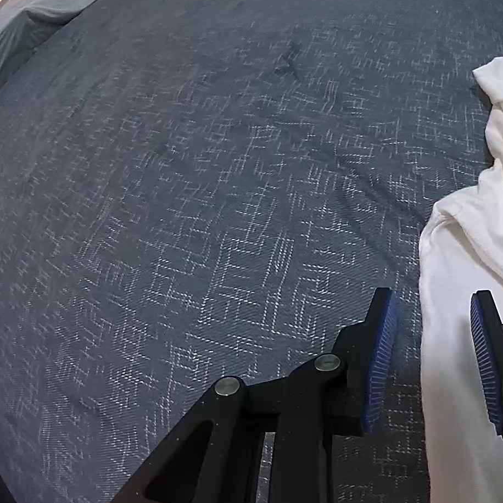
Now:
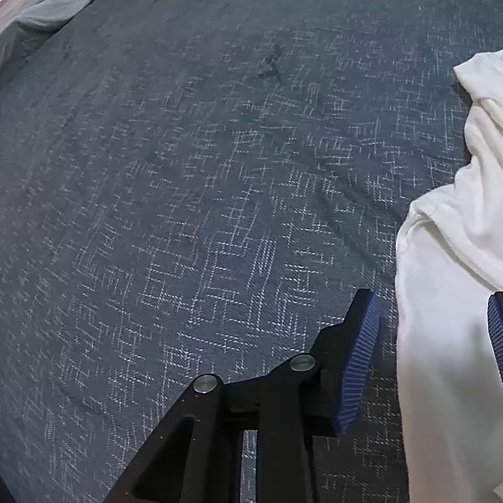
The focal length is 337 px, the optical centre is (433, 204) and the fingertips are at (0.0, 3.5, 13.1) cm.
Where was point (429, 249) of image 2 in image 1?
[453, 250]
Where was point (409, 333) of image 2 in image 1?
[433, 337]
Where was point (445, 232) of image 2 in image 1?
[469, 234]
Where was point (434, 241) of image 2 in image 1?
[457, 243]
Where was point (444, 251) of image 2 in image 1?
[468, 253]
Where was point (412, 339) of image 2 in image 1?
[436, 344]
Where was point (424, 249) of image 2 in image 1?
[448, 251]
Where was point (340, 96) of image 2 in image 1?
[360, 95]
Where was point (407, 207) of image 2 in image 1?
[430, 207]
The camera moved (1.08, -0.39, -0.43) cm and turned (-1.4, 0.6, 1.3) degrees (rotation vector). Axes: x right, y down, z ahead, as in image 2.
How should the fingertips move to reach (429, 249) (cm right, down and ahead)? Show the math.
Same point in image 1: (453, 250)
Lens distortion: small
Corrected for the turn = (453, 250) rotated by (1.4, -0.6, -1.3) degrees = (450, 241)
Shift in x = 450 - 429 = 21 px
Pixels from centre = 450 - 433 = 17 px
Depth = (focal length * move right - pixels from centre * move ahead) / shift = (337 * 1.08 - 17 * (-0.43)) / 21 = (363.96 - (-7.31)) / 21 = 371.27 / 21 = 17.7 cm
Right of the camera = (x - centre x) * depth / focal length = (429 - 433) * 17.7 / 337 = -0.2 cm
Down from the camera = (y - centre y) * depth / focal length = (249 - 204) * 17.7 / 337 = 2.4 cm
From the fingertips = (right, down, depth) - fingertips = (-0.2, 2.4, 17.7) - (0.0, 3.5, 13.1) = (-0.2, -1.1, 4.6) cm
Would the fingertips close on that exact spot? no
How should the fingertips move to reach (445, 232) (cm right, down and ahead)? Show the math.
Same point in image 1: (469, 234)
Lens distortion: small
Corrected for the turn = (469, 234) rotated by (1.4, -0.6, -1.3) degrees = (466, 225)
Shift in x = 466 - 445 = 21 px
Pixels from centre = 466 - 433 = 33 px
Depth = (focal length * move right - pixels from centre * move ahead) / shift = (337 * 1.08 - 33 * (-0.43)) / 21 = (363.96 - (-14.19)) / 21 = 378.15 / 21 = 18.0 cm
Right of the camera = (x - centre x) * depth / focal length = (445 - 433) * 18.0 / 337 = 0.6 cm
Down from the camera = (y - centre y) * depth / focal length = (232 - 204) * 18.0 / 337 = 1.5 cm
From the fingertips = (right, down, depth) - fingertips = (0.6, 1.5, 18.0) - (0.0, 3.5, 13.1) = (0.6, -2.0, 4.9) cm
Would the fingertips close on that exact spot? no
